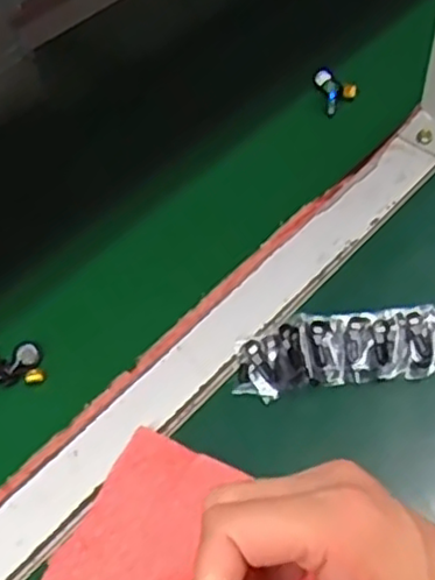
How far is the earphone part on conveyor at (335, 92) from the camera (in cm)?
61.1
